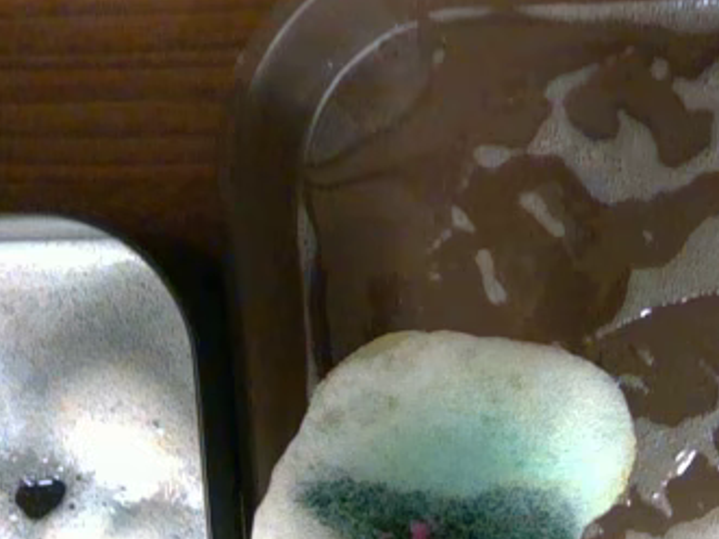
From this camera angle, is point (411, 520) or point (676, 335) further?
point (676, 335)

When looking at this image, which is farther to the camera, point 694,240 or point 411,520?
point 694,240

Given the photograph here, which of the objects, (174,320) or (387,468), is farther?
(174,320)

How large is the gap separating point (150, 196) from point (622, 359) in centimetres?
11.1

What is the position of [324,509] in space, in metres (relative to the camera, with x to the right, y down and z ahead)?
(-0.004, 0.031, 0.090)

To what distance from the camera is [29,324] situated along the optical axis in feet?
0.562

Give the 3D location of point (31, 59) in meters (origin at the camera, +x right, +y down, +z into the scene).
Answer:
(-0.071, -0.046, 0.167)

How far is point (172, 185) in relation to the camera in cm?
16.4

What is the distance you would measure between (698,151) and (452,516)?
9.9cm

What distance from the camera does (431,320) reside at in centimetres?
15.6

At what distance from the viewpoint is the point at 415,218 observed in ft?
0.506

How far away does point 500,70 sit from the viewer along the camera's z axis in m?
0.148

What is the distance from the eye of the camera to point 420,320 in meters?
0.157

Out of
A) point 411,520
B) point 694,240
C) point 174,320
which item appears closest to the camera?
point 411,520

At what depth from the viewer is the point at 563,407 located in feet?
0.290

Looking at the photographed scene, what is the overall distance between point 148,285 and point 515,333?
0.272 ft

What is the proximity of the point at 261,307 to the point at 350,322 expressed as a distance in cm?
2.1

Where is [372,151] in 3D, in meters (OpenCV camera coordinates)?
(0.003, -0.025, 0.154)

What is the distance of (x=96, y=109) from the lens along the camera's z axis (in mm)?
165

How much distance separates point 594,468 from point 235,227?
8.7cm

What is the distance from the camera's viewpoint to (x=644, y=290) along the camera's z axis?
0.147 m

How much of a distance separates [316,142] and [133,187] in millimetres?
43

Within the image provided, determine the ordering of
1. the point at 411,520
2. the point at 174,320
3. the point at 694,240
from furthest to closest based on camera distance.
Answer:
the point at 174,320 > the point at 694,240 > the point at 411,520
